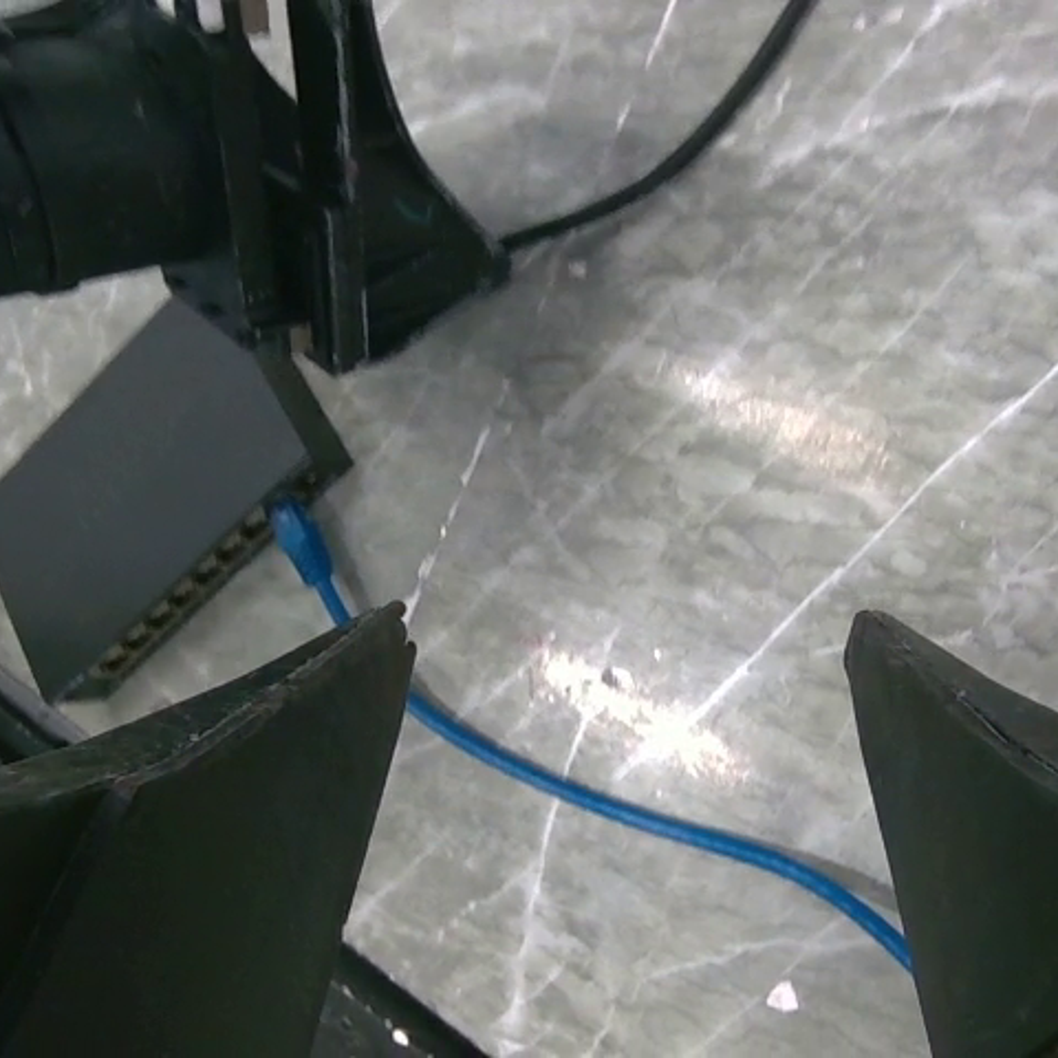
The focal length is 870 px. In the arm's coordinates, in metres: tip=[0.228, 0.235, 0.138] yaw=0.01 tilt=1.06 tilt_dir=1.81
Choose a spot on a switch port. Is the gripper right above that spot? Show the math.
Switch port: at (195, 585)
Where the gripper would land: (798, 639)
Offset right in the image ≈ -0.232 m
Offset up in the image ≈ 0.020 m
Image right, in the arm's axes = (cos(yaw), sin(yaw)) = (cos(0.01), sin(0.01)) = (1.000, 0.010)
Image up, in the arm's axes = (-sin(yaw), cos(yaw)) = (-0.010, 1.000)
Move = offset right * image right + offset up * image up = -0.232 * (1.000, 0.010) + 0.020 * (-0.010, 1.000) = (-0.232, 0.018) m
New position = tip + move = (0.228, 0.235) + (-0.232, 0.018) = (-0.004, 0.253) m
Length of the move = sqrt((-0.232)^2 + 0.018^2) = 0.233 m
Lined up (within 0.02 m)? 0.233 >= 0.02, so no
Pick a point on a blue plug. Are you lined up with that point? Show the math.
Blue plug: at (294, 530)
Where the gripper would land: (798, 639)
Offset right in the image ≈ -0.181 m
Offset up in the image ≈ 0.039 m
Image right, in the arm's axes = (cos(yaw), sin(yaw)) = (cos(0.01), sin(0.01)) = (1.000, 0.010)
Image up, in the arm's axes = (-sin(yaw), cos(yaw)) = (-0.010, 1.000)
Move = offset right * image right + offset up * image up = -0.181 * (1.000, 0.010) + 0.039 * (-0.010, 1.000) = (-0.181, 0.037) m
New position = tip + move = (0.228, 0.235) + (-0.181, 0.037) = (0.047, 0.272) m
Length of the move = sqrt((-0.181)^2 + 0.037^2) = 0.185 m
Lined up (within 0.02 m)? 0.185 >= 0.02, so no
